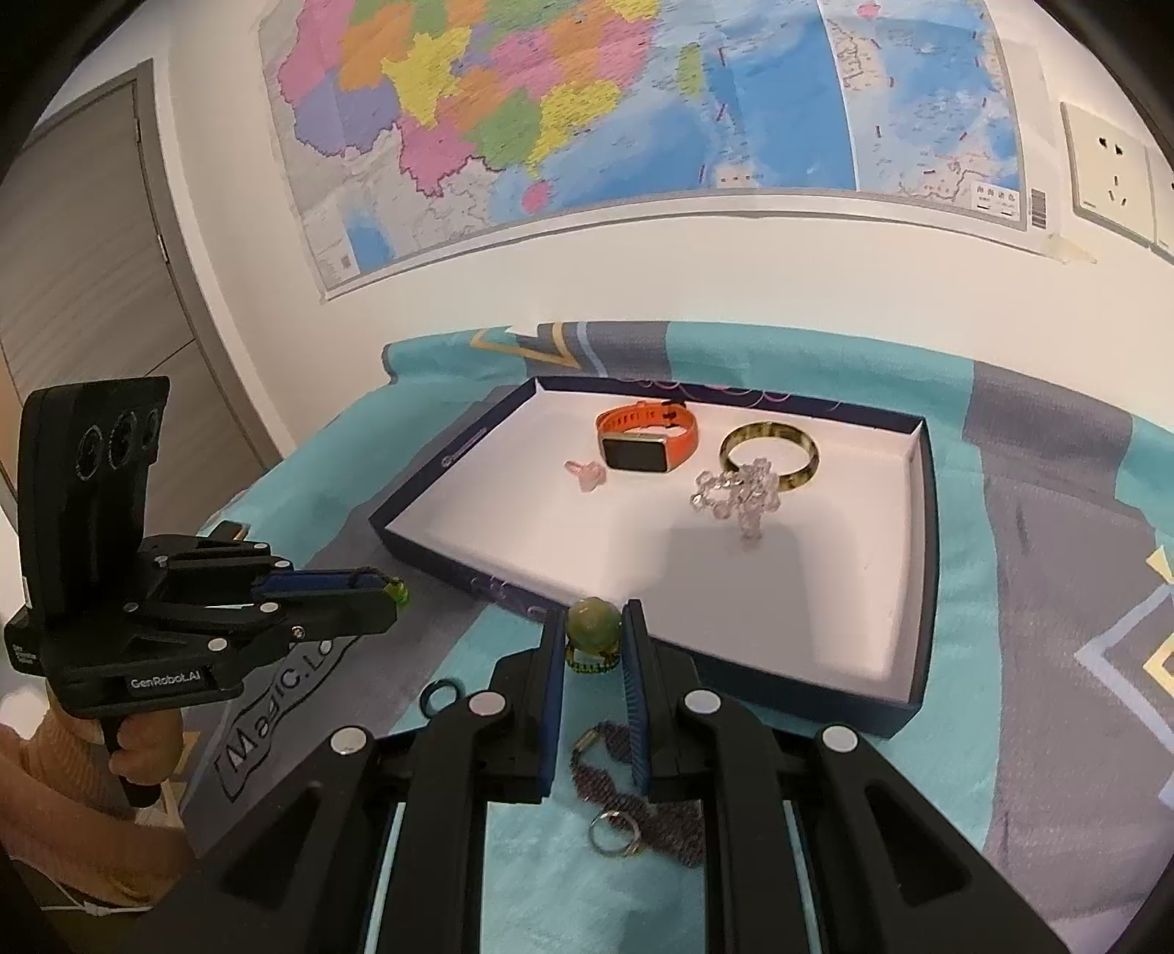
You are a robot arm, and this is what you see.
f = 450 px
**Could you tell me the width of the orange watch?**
6.2 centimetres.

